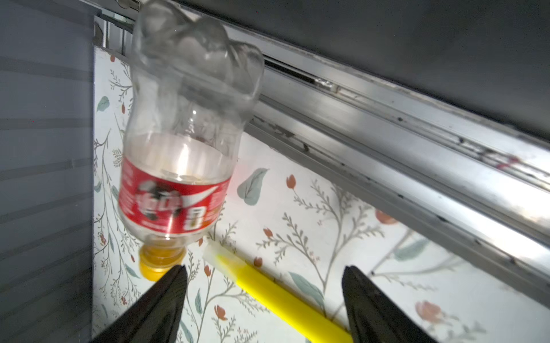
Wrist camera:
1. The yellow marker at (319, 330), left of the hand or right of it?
Right.
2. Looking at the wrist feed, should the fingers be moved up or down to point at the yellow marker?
Move down in the image.
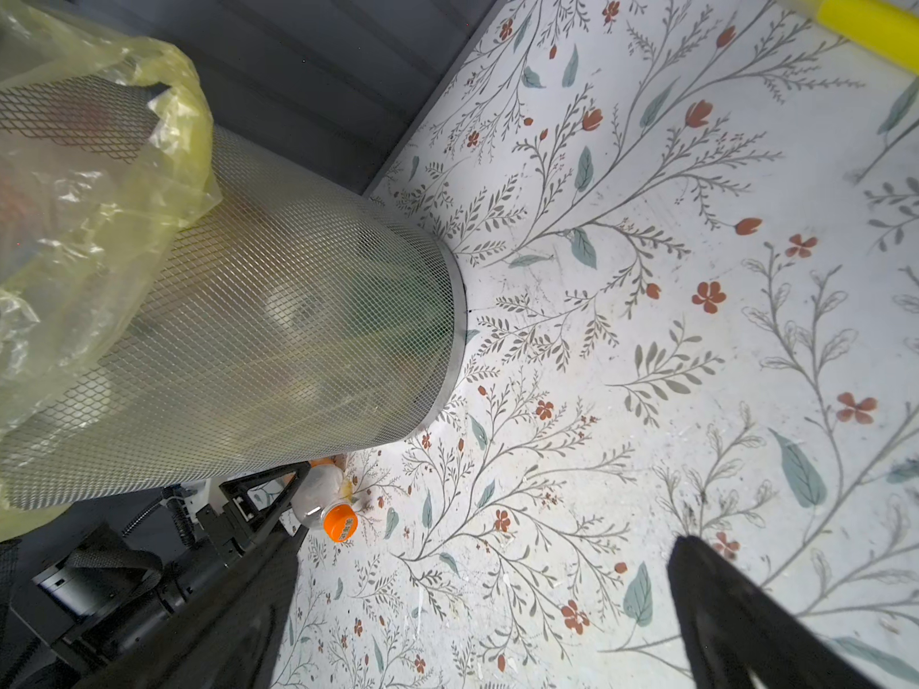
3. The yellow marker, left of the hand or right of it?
Right.
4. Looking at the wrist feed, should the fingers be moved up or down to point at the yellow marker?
Move up in the image.
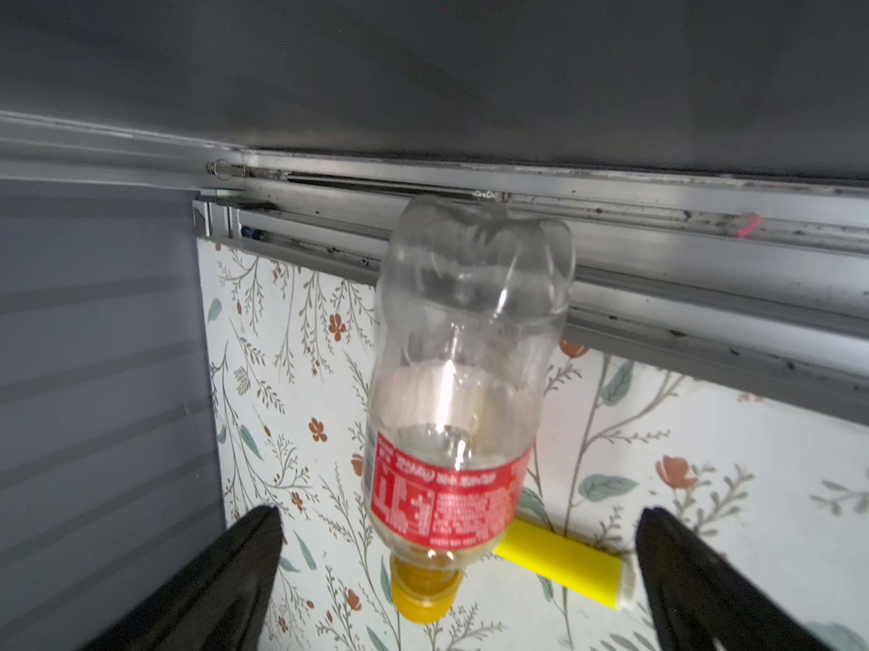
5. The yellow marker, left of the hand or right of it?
Right.
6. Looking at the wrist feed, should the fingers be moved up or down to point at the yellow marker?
Move down in the image.
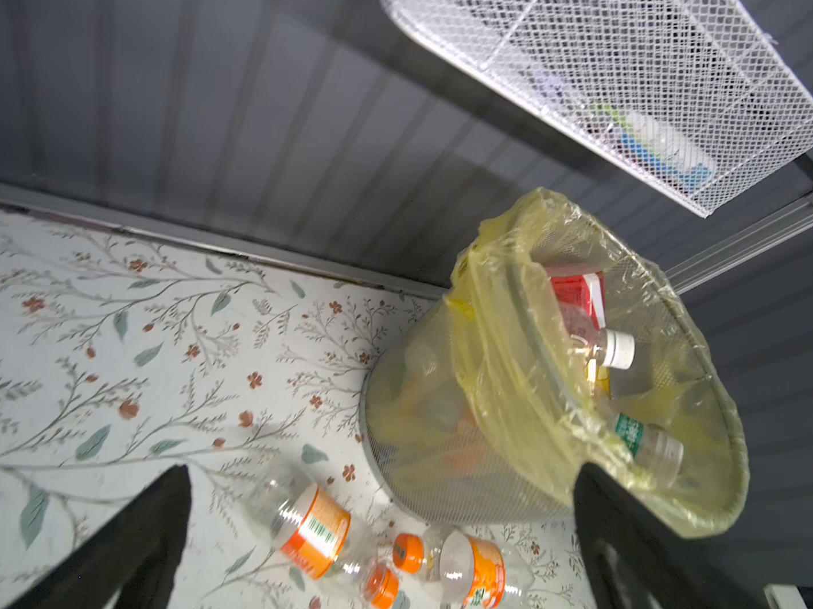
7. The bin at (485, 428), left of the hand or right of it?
Right.
